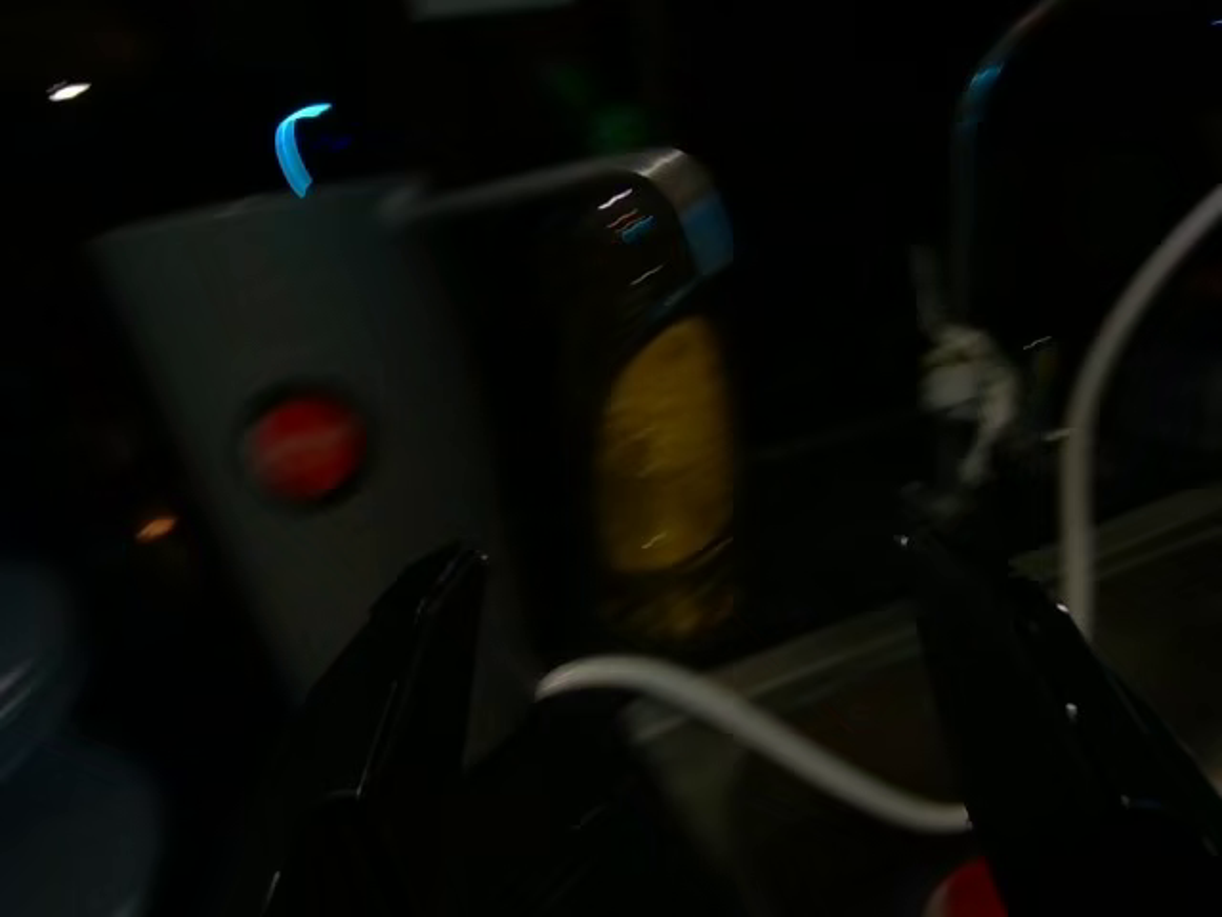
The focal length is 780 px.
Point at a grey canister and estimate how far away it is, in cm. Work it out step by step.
Location: (314, 459)
Edge pixels: (188, 471), (464, 349)
Span in the image = sqrt((464 - 188)^2 + (471 - 349)^2) = 302 px
Actual span ≈ 10.5 cm
Depth = focal length * actual span / span in the image = 780 * 10.5 / 302 = 27.1 cm
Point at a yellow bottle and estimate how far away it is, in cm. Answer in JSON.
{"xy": [657, 470], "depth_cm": 40.2}
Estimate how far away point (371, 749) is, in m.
0.070
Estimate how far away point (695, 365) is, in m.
0.388
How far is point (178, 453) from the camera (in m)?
0.270
